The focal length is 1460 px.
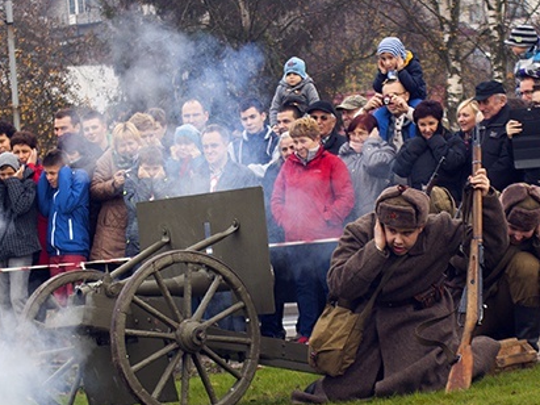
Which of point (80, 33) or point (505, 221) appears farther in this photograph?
point (80, 33)

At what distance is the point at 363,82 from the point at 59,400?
29355mm

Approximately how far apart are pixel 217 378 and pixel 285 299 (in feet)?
6.88

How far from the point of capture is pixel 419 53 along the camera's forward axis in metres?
35.6

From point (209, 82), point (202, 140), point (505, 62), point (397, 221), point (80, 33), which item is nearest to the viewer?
point (397, 221)

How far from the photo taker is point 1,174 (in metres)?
13.0

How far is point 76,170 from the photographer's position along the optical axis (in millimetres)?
12843

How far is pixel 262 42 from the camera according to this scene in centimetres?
2410

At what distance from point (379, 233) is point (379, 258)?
0.53 ft

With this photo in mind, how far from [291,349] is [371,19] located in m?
22.3

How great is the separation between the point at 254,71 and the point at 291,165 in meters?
5.95

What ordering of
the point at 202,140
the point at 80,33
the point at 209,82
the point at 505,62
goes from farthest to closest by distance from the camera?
the point at 80,33 > the point at 505,62 > the point at 209,82 > the point at 202,140

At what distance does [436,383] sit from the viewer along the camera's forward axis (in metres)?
9.43

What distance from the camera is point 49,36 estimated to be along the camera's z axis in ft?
140

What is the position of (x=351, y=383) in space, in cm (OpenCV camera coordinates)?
(53, 118, 955)

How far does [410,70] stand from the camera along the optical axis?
45.4ft

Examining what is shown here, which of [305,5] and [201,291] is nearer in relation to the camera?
[201,291]

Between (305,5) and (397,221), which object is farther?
(305,5)

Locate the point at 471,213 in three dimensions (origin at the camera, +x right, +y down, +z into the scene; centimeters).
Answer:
(133, 7, 968)

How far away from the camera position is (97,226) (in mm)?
12823

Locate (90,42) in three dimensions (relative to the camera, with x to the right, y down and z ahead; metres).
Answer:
(-4.48, -3.97, 36.21)

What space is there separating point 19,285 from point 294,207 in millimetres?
2642

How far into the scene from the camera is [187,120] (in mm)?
13815
